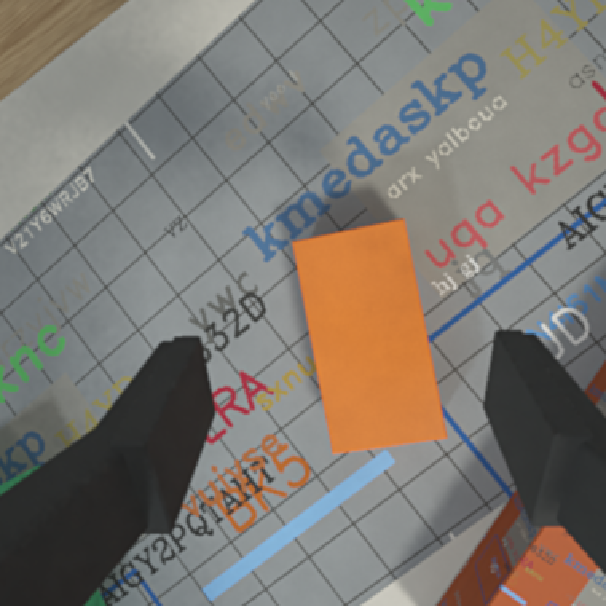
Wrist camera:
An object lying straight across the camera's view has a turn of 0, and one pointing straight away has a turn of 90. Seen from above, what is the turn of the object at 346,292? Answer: Approx. 79 deg
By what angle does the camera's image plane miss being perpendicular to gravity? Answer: Approx. 14 deg
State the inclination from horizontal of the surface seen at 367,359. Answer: Approx. 0 deg
